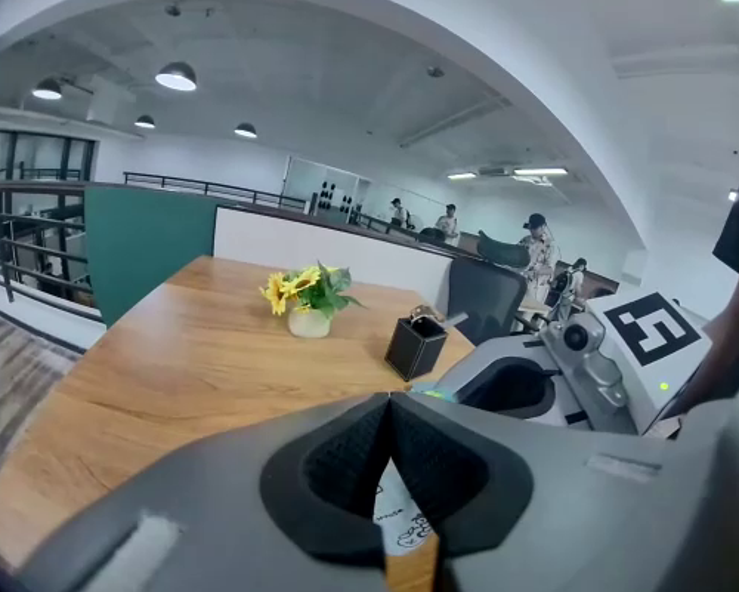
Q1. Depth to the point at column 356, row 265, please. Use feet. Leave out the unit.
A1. 3.2

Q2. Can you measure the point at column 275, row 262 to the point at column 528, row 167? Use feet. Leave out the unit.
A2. 16.0

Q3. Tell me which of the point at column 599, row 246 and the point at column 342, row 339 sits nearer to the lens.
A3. point at column 342, row 339

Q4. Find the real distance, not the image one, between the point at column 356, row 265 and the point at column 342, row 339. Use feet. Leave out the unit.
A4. 1.6

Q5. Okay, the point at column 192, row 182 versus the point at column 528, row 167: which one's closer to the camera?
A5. point at column 528, row 167

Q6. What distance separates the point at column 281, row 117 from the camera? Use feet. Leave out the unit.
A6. 13.1

